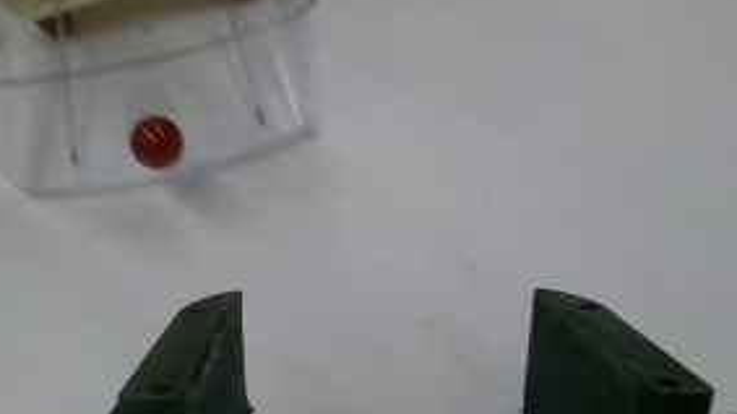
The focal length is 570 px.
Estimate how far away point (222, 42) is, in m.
0.27
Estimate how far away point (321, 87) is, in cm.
24.8
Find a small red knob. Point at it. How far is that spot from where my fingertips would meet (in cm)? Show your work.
Where the fingertips would meet: pixel (385, 324), depth: about 11.2 cm
Small red knob: pixel (157, 141), depth: about 18.0 cm
Ahead = object depth - fingertip depth = 18.0 - 11.2 = 6.8 cm
Right of the fingertips: about -6.7 cm
Down from the fingertips: about -5.4 cm
Distance = sqrt(ahead^2 + right^2 + down^2) = sqrt(6.8^2 + (-6.7)^2 + (-5.4)^2) = 11.0 cm
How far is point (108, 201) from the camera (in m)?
0.22
